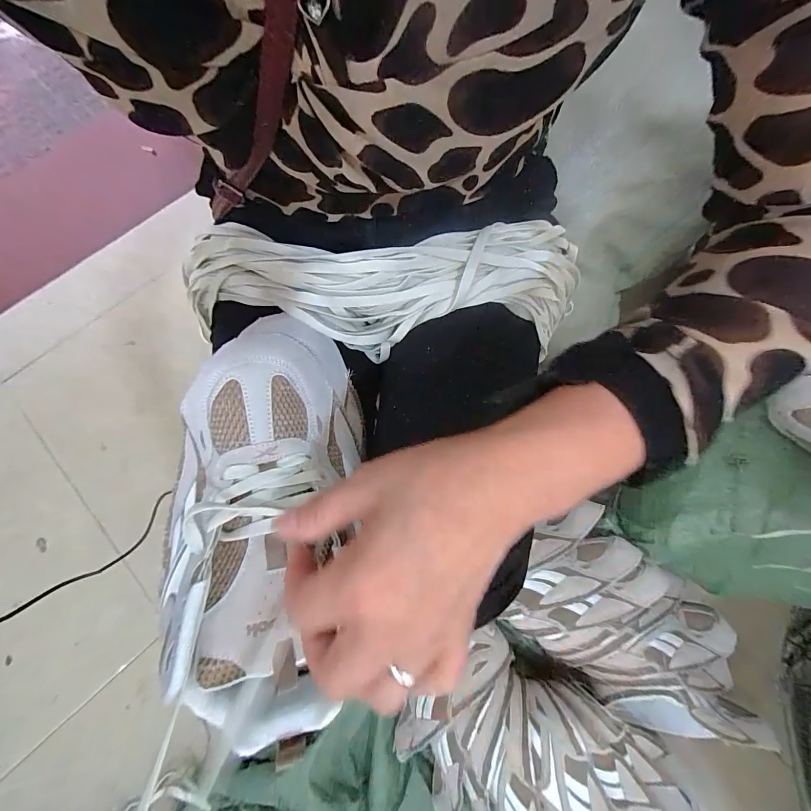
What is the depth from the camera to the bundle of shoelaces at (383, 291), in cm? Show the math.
Opposite edges: (186, 288), (577, 286)
Real size parallel to the image plane ≈ 32.2 cm
Size in the image = √((577 - 186)² + (288 - 286)²) = 391 px
Focal length ≈ 370 px
Depth = focal length × real size / size in the image = 370 × 32.2 / 391 = 30.5 cm
